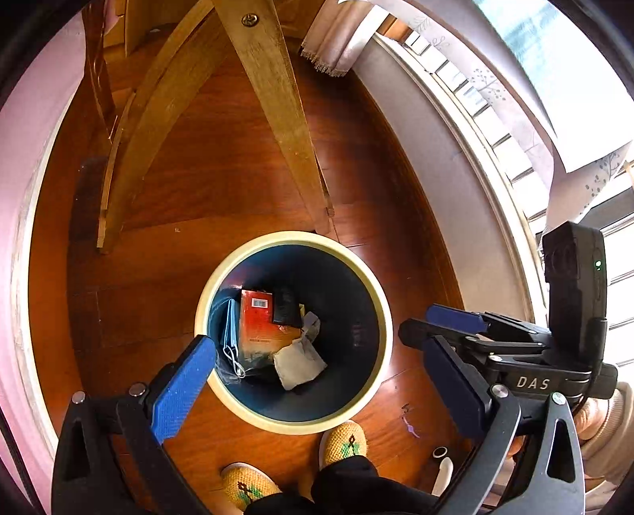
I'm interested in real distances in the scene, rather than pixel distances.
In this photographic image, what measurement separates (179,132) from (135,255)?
1.146ft

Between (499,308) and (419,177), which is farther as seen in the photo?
(419,177)

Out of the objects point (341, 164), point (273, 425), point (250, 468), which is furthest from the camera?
point (341, 164)

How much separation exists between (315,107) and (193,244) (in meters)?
0.624

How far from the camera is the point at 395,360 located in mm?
562

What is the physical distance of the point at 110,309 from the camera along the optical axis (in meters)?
0.348

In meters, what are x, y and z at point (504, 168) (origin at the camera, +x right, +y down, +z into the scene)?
(0.543, -0.267, 0.528)

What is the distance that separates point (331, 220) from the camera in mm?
616

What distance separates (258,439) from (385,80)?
110.9cm

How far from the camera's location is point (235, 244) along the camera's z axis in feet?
1.636

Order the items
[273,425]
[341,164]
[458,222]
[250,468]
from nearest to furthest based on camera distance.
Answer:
[273,425], [250,468], [458,222], [341,164]

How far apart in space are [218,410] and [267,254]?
332 mm

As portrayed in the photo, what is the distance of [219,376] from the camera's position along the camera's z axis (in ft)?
0.691

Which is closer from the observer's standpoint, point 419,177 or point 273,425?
point 273,425

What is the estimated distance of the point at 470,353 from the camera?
0.329 feet

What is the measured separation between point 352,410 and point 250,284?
0.838 ft

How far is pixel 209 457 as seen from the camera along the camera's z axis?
334mm

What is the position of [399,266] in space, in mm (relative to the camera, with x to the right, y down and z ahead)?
(228, 25, 659)

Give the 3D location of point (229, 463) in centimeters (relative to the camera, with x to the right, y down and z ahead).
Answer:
(-17.8, 41.4, 34.5)

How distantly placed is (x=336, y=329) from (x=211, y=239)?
0.308 meters

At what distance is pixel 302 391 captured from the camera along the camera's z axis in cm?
34.7

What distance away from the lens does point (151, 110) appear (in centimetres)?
15.7

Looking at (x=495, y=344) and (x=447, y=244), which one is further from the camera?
(x=447, y=244)
